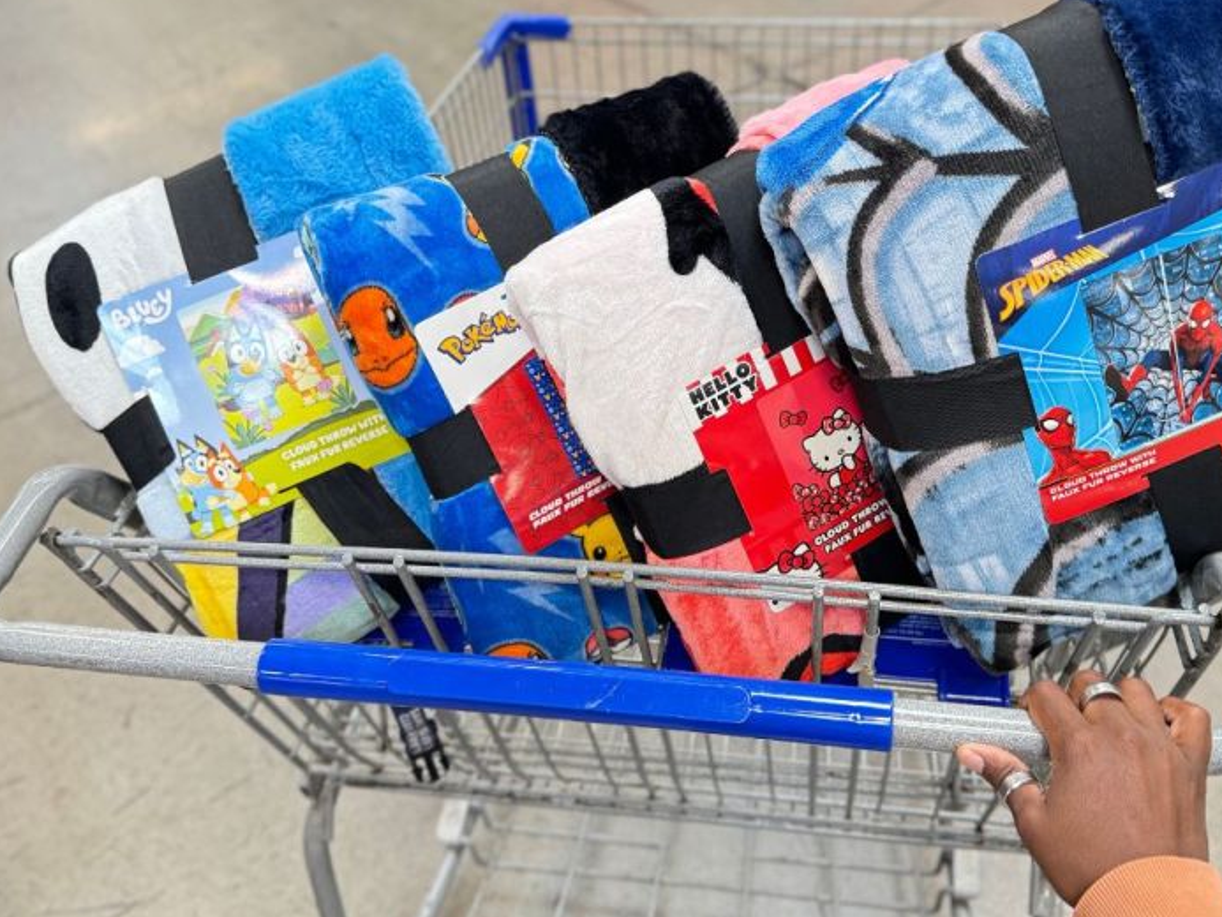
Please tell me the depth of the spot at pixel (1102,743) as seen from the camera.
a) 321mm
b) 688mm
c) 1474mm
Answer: b
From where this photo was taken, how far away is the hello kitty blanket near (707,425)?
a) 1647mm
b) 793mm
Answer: b
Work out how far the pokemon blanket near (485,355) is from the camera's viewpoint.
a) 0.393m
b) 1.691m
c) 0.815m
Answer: c
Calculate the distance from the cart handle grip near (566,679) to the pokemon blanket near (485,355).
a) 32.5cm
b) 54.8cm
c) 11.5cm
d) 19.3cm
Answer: d
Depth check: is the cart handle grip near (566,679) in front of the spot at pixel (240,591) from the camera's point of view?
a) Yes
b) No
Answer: a
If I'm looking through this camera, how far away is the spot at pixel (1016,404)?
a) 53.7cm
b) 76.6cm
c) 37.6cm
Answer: b
